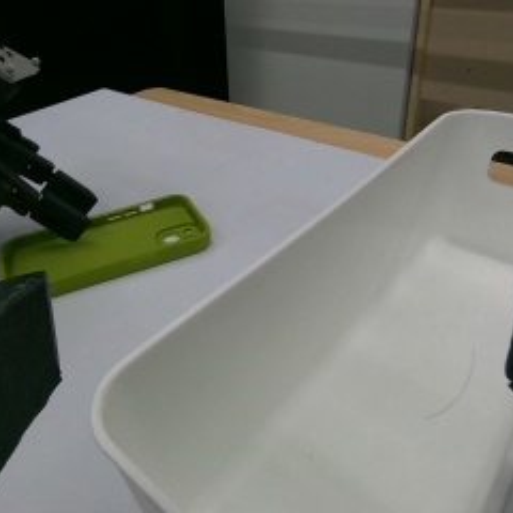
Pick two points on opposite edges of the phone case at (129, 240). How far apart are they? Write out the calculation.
Actual span ≈ 15.4 cm
Edge pixels: (1, 276), (205, 220)
Apparent span = √((205 − 1)² + (276 − 220)²) = 212 px
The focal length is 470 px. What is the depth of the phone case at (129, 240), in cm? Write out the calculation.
Distance = focal length × actual span ÷ apparent span = 470 × 15.4 ÷ 212 = 34.1 cm
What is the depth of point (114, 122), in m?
0.60
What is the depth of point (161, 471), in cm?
16.2
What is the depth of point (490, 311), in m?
0.27
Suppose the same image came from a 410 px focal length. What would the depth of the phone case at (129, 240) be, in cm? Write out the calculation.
Distance = focal length × actual span ÷ apparent span = 410 × 15.4 ÷ 212 = 29.8 cm
